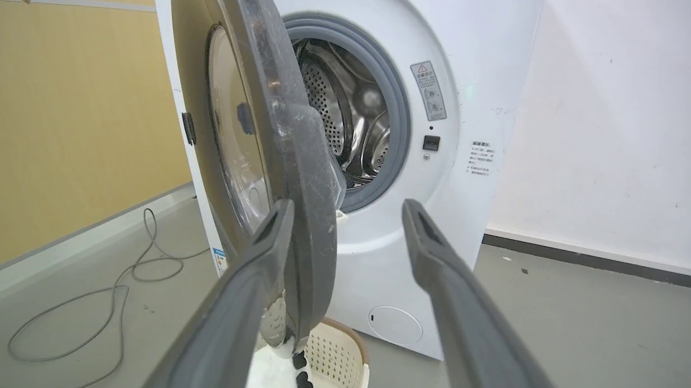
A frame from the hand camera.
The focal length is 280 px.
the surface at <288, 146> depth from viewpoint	0.14 m
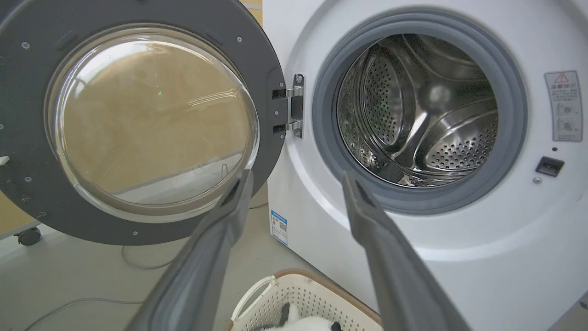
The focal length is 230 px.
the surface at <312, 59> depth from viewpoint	0.45 m
